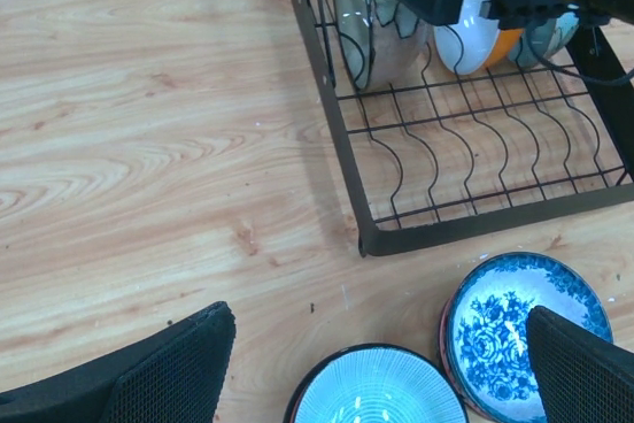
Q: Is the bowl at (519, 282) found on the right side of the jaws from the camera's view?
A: yep
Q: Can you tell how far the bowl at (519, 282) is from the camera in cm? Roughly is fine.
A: 36 cm
